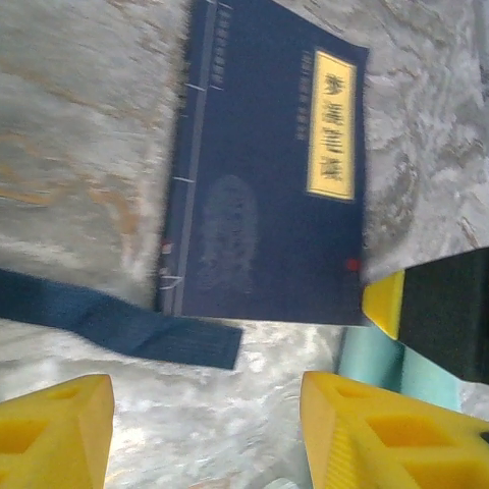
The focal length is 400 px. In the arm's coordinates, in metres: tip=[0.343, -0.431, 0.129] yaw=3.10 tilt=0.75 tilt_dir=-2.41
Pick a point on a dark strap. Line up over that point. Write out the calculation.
Dark strap: pixel (129, 330)
Going straight down, the gripper lands at: (76, 333)
Offset right in the picture ~ 0.025 m
Offset up in the picture ~ 0.000 m
Picture right, in the arm's axes = (cos(yaw), sin(yaw)) = (cos(3.10), sin(3.10)) = (-0.999, 0.042)
Picture up, in the arm's axes = (-sin(yaw), cos(yaw)) = (-0.042, -0.999)
Move = offset right * picture right + offset up * picture up = 0.025 * (-0.999, 0.042) + 0.000 * (-0.042, -0.999) = (-0.025, 0.001) m
New position = tip + move = (0.343, -0.431) + (-0.025, 0.001) = (0.318, -0.430) m
Length of the move = sqrt((-0.025)**2 + 0.001**2) = 0.025 m
Lined up already (within 0.02 m)? 0.025 >= 0.02, so no
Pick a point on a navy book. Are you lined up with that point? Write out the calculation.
Navy book: pixel (266, 216)
Going straight down, the gripper lands at: (76, 333)
Offset right in the picture ~ 0.099 m
Offset up in the picture ~ 0.058 m
Picture right, in the arm's axes = (cos(yaw), sin(yaw)) = (cos(3.10), sin(3.10)) = (-0.999, 0.042)
Picture up, in the arm's axes = (-sin(yaw), cos(yaw)) = (-0.042, -0.999)
Move = offset right * picture right + offset up * picture up = 0.099 * (-0.999, 0.042) + 0.058 * (-0.042, -0.999) = (-0.101, -0.054) m
New position = tip + move = (0.343, -0.431) + (-0.101, -0.054) = (0.242, -0.485) m
Length of the move = sqrt((-0.101)**2 + (-0.054)**2) = 0.115 m
Lined up (within 0.02 m)? 0.115 >= 0.02, so no
